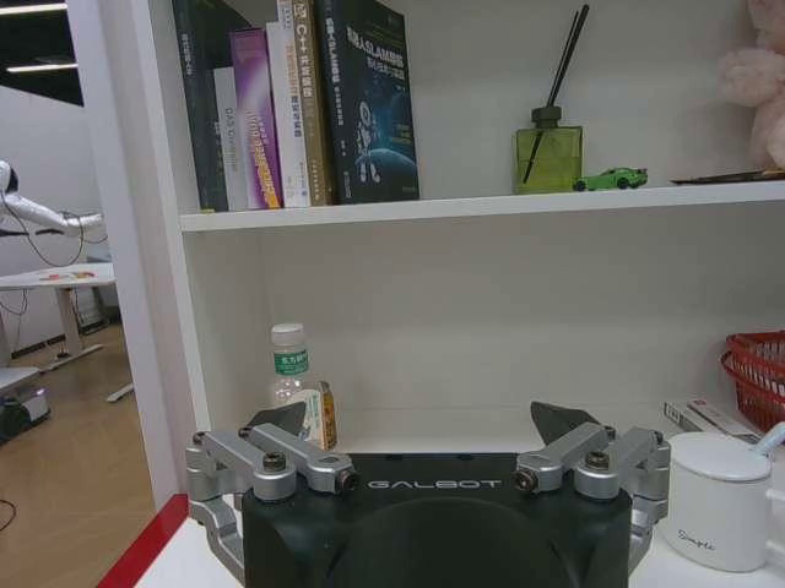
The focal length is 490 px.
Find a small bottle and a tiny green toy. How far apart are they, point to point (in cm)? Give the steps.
Small bottle: at (292, 349), depth ≈ 55.2 cm
Tiny green toy: at (622, 178), depth ≈ 50.6 cm
Difference across the image ≈ 40.0 cm
Depth difference = 55.2 - 50.6 = 4.6 cm
Total distance = √(difference across the image² + depth difference²) = √(40.0² + 4.6²) = 40.3 cm
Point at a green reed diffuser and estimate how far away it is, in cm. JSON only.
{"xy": [548, 150], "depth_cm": 64.0}
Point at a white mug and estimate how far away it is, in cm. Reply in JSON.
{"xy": [718, 521], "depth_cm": 41.0}
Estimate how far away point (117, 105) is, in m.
0.710
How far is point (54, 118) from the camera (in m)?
3.892
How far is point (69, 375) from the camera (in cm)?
321.3
